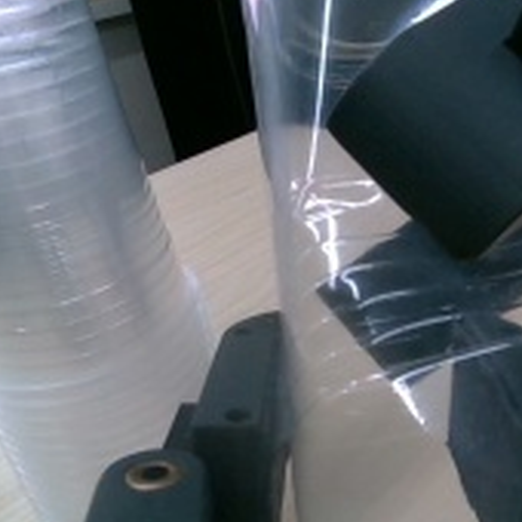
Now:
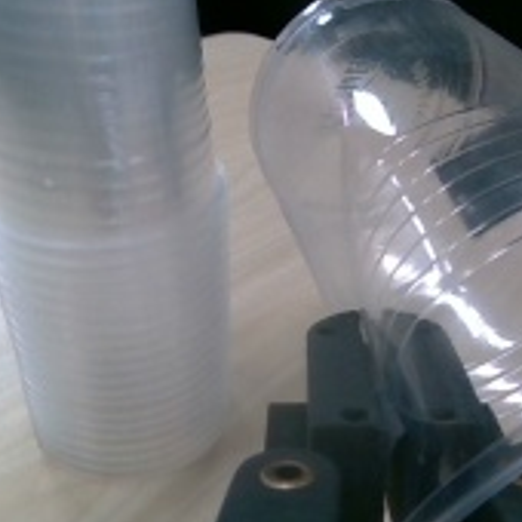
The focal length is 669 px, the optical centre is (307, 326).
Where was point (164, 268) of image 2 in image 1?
[150, 390]
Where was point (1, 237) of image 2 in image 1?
out of view
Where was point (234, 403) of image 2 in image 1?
hidden
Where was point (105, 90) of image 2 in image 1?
[53, 233]
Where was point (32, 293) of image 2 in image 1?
[29, 432]
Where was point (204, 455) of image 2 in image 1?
out of view
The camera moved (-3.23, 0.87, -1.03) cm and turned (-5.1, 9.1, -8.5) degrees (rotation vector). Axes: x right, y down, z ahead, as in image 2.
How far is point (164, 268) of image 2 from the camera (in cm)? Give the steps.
Same point in image 1: (150, 390)
Lens distortion: small
Corrected for the turn = (150, 390) rotated by (5.1, -9.1, 8.5) degrees = (30, 299)
Disparity in x = 30 - 164 = -134 px
Pixels from centre = 30 - 307 = -277 px
Depth = (focal length * move right - pixels from centre * move ahead) / disparity = (669 * (-3.23) - (-277) * (-1.03)) / (-134) = (-2160.87 - 285.31) / (-134) = -2446.18 / (-134) = 18.3 cm
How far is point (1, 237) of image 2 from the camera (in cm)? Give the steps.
Same point in image 1: out of view, so can't triangulate
Depth ~ 17.2 cm
